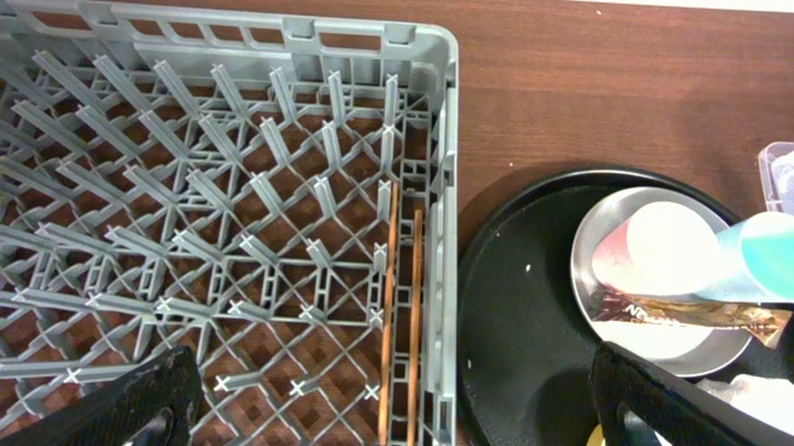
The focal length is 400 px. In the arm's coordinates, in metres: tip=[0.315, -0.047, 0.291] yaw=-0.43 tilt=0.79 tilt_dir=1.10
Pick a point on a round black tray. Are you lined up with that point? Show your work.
Round black tray: pixel (521, 323)
Spot straight below the gripper: (382, 365)
Gap right in the image: about 0.136 m
Gap up in the image: about 0.039 m
Image right, in the arm's axes = (cos(yaw), sin(yaw)) = (cos(-0.43), sin(-0.43)) = (0.909, -0.417)
Image up, in the arm's axes = (-sin(yaw), cos(yaw)) = (0.417, 0.909)
Move = gap right * image right + gap up * image up = 0.136 * (0.909, -0.417) + 0.039 * (0.417, 0.909) = (0.140, -0.021) m
Goal = tip + move = (0.315, -0.047) + (0.140, -0.021) = (0.455, -0.068) m
Distance to move = sqrt(0.140^2 + (-0.021)^2) = 0.142 m
Lined up (within 0.02 m)? 0.142 >= 0.02, so no
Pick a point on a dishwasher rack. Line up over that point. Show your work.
Dishwasher rack: pixel (448, 148)
Spot straight below the gripper: (382, 365)
Gap right in the image: about 0.052 m
Gap up in the image: about 0.175 m
Image right, in the arm's axes = (cos(yaw), sin(yaw)) = (cos(-0.43), sin(-0.43)) = (0.909, -0.417)
Image up, in the arm's axes = (-sin(yaw), cos(yaw)) = (0.417, 0.909)
Move = gap right * image right + gap up * image up = 0.052 * (0.909, -0.417) + 0.175 * (0.417, 0.909) = (0.120, 0.137) m
Goal = tip + move = (0.315, -0.047) + (0.120, 0.137) = (0.435, 0.090) m
Distance to move = sqrt(0.120^2 + 0.137^2) = 0.182 m
Already lined up (within 0.02 m)? 0.182 >= 0.02, so no
